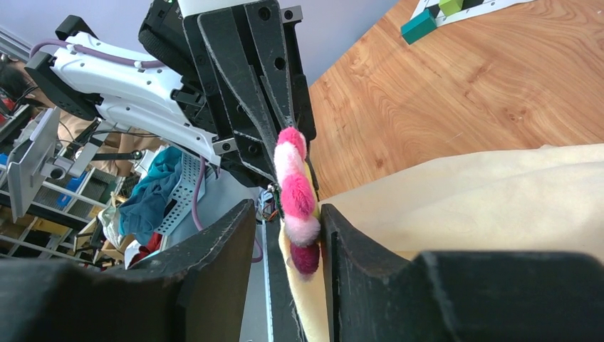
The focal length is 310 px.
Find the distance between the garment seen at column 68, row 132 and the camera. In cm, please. 77 cm
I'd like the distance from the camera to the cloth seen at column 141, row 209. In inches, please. 30 in
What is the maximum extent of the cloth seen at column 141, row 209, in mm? 253 mm
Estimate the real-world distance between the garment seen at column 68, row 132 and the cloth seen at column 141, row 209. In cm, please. 27 cm
